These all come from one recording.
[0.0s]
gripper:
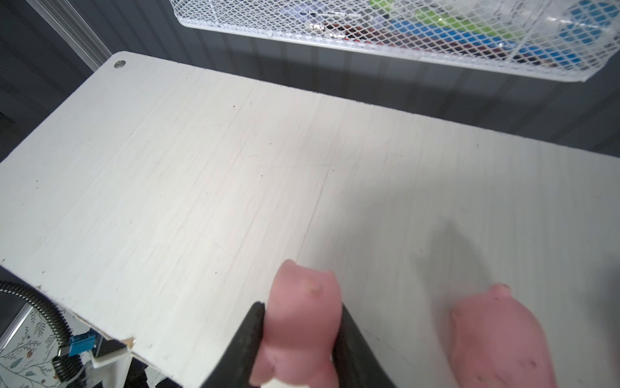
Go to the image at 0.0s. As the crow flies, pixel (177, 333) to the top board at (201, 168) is 98 millimetres.
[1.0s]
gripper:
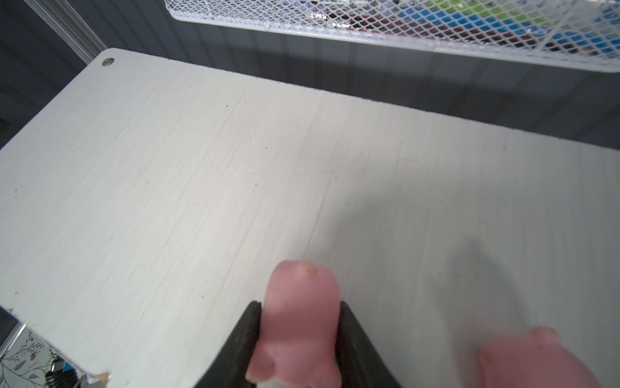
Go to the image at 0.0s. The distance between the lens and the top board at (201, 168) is 162 millimetres.
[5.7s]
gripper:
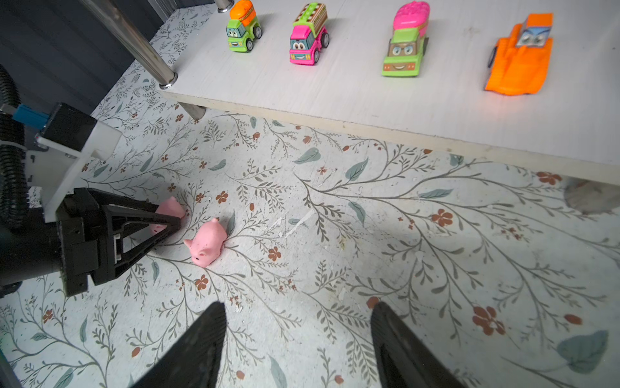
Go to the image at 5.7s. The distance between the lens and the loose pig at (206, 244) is 230 millimetres.
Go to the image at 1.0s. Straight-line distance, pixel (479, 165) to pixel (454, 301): 74 millimetres.
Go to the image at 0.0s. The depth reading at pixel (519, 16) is 169 millimetres.
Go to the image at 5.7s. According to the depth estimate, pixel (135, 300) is 256 millimetres from the camera.
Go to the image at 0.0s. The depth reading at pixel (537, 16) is 164 millimetres.
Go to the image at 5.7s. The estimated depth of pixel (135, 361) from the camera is 225 millimetres.
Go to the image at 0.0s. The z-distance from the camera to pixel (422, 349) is 104 millimetres.
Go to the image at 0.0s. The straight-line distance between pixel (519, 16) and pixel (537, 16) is 10 millimetres.
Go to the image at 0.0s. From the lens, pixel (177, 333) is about 117 millimetres away.
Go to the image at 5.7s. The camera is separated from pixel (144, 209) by 272 millimetres.
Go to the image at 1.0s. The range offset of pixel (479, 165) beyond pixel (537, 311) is 31 millimetres.
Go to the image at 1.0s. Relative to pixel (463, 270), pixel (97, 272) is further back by 21 millimetres.
